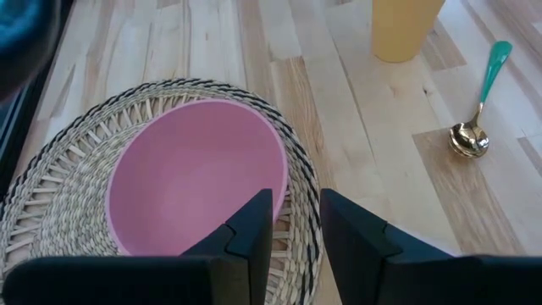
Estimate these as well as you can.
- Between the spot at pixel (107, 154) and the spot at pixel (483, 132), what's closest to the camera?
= spot at pixel (483, 132)
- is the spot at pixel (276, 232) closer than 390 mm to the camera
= yes
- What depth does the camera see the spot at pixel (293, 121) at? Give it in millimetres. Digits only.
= 314
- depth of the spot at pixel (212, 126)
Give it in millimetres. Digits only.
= 262
